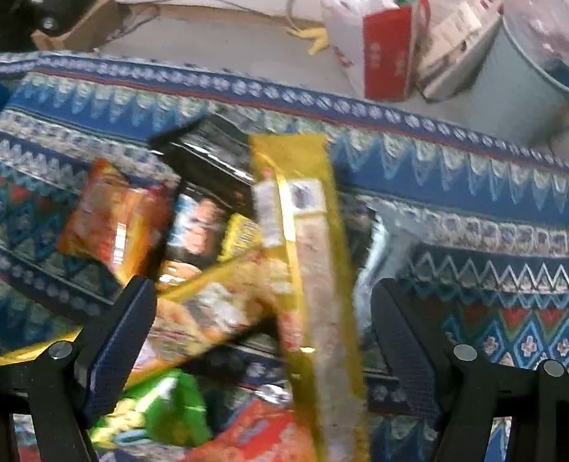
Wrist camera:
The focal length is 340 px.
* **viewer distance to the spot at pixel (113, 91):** 26.2 centimeters
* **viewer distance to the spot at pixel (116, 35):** 78.1 centimeters
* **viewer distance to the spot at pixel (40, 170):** 24.4 centimeters
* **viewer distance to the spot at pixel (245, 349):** 22.0 centimeters
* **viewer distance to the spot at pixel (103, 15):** 72.3 centimeters
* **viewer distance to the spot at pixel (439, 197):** 24.0 centimeters
